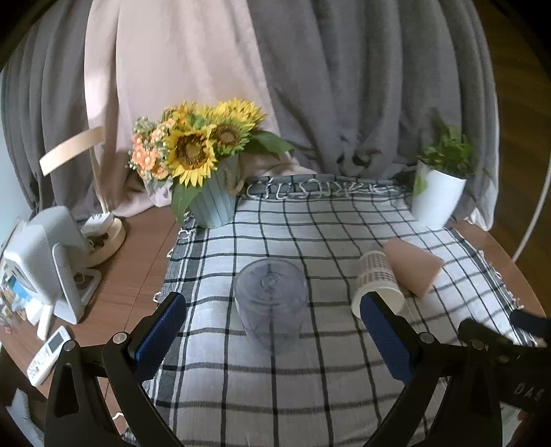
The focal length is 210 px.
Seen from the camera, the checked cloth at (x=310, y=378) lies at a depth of 207 millimeters.
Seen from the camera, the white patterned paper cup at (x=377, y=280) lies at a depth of 245 millimeters.
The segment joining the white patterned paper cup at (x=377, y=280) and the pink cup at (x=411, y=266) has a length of 86 millimeters.
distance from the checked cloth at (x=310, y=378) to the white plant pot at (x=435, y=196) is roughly 462 millimeters
